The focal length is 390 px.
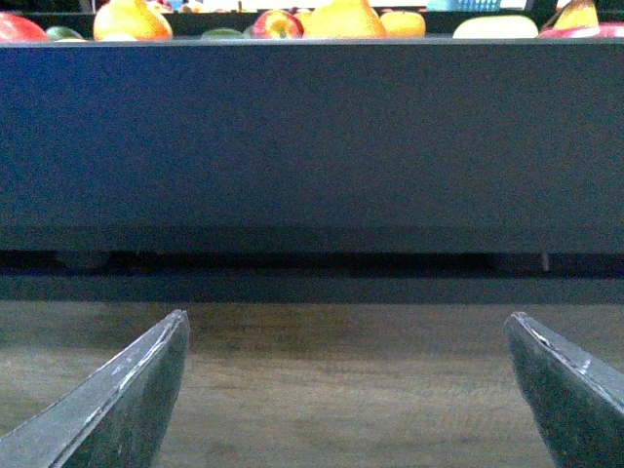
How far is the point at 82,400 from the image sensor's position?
6.8cm

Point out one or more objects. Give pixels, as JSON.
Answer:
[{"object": "lip", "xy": [312, 290]}]

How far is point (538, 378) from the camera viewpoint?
0.09 metres

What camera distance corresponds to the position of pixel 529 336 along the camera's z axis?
0.09m

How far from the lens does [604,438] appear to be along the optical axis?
0.233 feet

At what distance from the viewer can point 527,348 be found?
0.09 metres

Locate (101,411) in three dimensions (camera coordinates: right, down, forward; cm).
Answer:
(-3.6, 3.0, 6.6)

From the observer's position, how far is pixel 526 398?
0.305 feet

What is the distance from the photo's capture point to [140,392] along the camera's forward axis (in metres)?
0.08

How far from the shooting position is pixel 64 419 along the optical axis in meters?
0.06

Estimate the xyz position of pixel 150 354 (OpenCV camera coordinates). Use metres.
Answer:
(-0.034, 0.024, 0.080)
